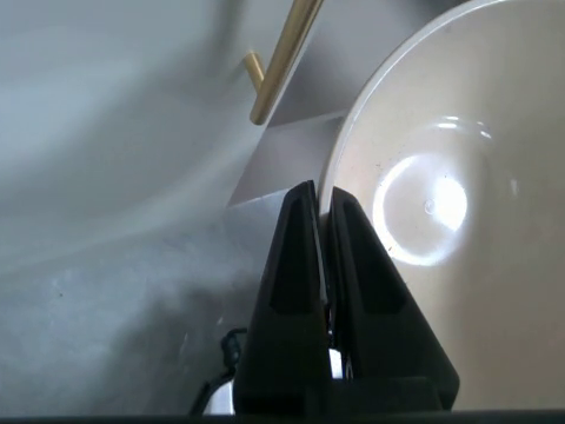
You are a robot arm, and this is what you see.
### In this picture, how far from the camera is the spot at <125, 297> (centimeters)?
69.1 cm.

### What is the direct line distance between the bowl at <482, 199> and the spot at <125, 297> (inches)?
25.9 in.

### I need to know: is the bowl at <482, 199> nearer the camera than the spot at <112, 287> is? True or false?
True.

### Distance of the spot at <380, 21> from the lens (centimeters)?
49.0 cm.

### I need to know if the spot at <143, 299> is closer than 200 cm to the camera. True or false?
True.

